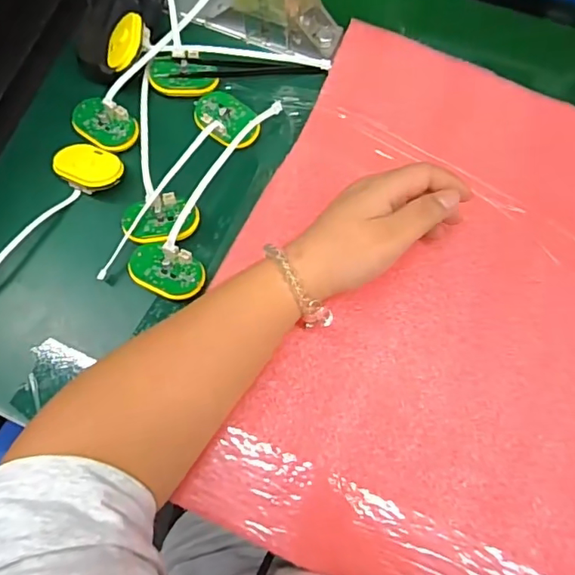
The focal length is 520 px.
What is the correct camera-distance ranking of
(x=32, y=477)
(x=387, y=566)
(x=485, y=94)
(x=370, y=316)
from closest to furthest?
1. (x=32, y=477)
2. (x=387, y=566)
3. (x=370, y=316)
4. (x=485, y=94)

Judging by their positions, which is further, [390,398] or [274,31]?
[274,31]

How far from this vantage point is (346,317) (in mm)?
363

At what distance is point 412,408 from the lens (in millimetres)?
344

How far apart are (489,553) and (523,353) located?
129 mm

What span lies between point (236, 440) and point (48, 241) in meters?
0.208

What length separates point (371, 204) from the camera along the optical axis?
1.018 ft

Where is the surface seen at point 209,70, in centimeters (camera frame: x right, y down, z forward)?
(-6.4, -17.9, 43.1)

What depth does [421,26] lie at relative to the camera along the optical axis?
1.880 feet

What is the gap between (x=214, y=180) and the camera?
0.398 m

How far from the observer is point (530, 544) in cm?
31.9

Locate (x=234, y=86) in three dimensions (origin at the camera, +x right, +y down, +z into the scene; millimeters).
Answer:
(-44, -166, 431)

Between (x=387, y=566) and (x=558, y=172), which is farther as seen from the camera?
(x=558, y=172)

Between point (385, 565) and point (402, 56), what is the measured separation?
0.381 metres

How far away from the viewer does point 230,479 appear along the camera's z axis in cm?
33.5

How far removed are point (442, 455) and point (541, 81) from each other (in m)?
0.390

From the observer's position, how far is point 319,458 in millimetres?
336

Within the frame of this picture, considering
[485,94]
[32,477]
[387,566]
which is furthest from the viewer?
[485,94]

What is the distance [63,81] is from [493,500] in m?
0.451

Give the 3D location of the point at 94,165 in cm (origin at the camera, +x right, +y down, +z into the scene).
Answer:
(-14.5, -9.2, 39.5)

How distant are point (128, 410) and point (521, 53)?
1.625 feet

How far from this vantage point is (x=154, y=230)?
0.381m

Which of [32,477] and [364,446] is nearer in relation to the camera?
[32,477]
